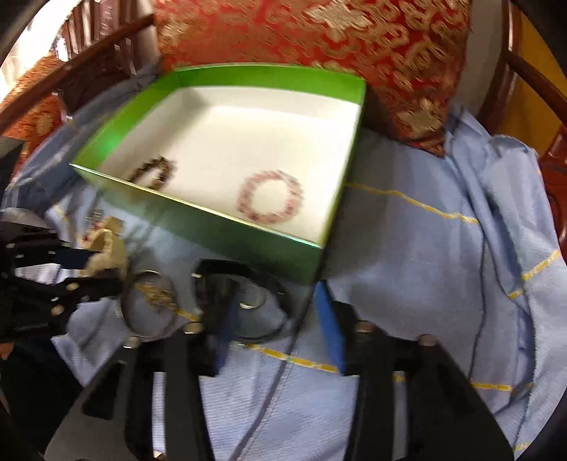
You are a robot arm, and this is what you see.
**Order the point at 139,224 and the point at 395,242 by distance to the camera: which is closest?**
point at 395,242

**What's the range from the camera to the point at 262,180 in m? Digits only.**
0.207

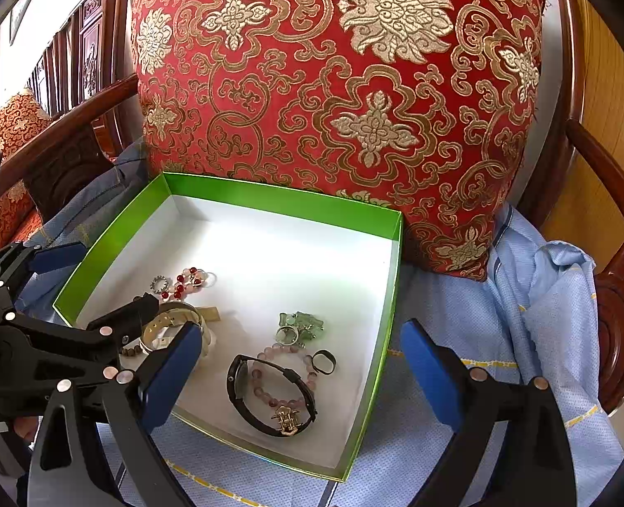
**Order the point at 314,273 and the point at 356,142 by distance to the camera: which is closest?**
point at 356,142

**What's the range from the camera to the point at 469,236 in m? Digits only.**
0.206

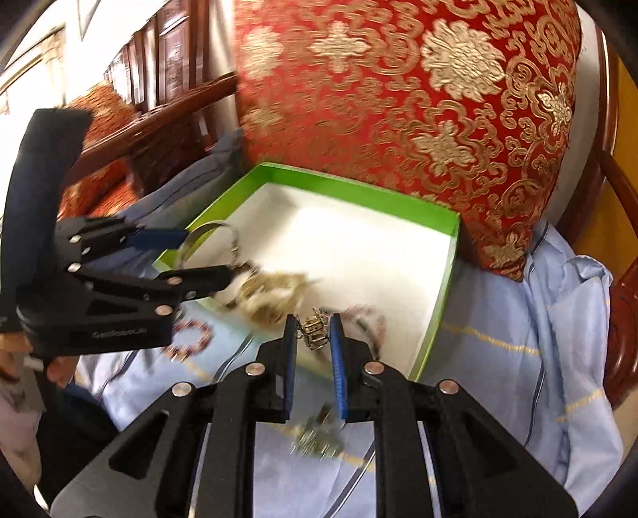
**Order the point at 144,377 and the point at 152,273 by distance to the camera: which is closest?**
point at 144,377

**What's the range from the camera to the point at 334,288 in m? Digits only.**
0.277

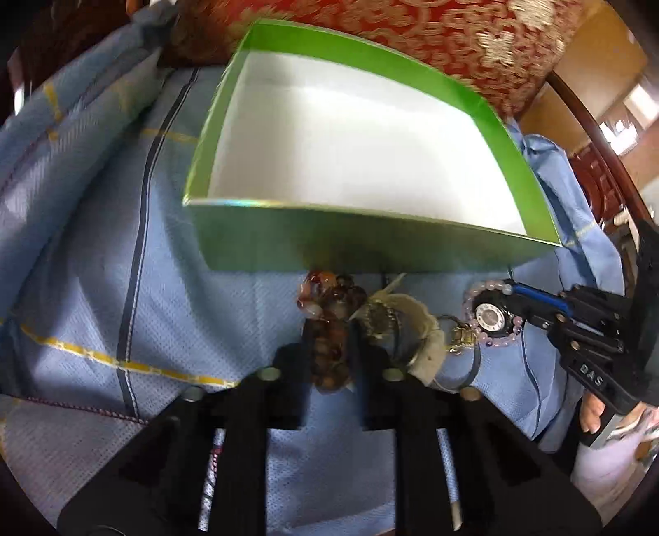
**Order the point at 228,257 and the point at 268,136 by distance to the camera: which is closest?**
point at 228,257

**What's the range from the camera to the point at 131,308 in m? Digits only.**
0.111

